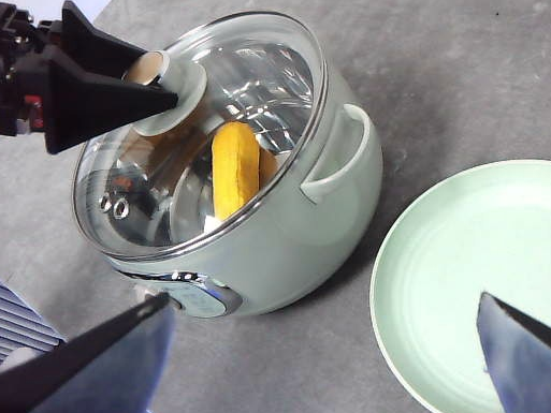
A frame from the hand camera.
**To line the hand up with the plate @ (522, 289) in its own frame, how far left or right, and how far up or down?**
Move the gripper 0.140 m right and 0.105 m down.

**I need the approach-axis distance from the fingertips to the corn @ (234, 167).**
0.290 m more.

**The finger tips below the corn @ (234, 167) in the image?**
Yes.

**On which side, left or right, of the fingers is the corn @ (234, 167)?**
For the corn @ (234, 167), it's left.

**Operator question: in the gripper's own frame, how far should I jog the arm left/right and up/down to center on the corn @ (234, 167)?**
In the tool frame, pointing the fingers straight at the corn @ (234, 167) calls for a shift of 0.079 m left and 0.045 m down.

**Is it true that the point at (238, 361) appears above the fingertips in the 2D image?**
No.

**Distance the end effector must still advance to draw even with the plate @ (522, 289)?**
0.187 m forward.

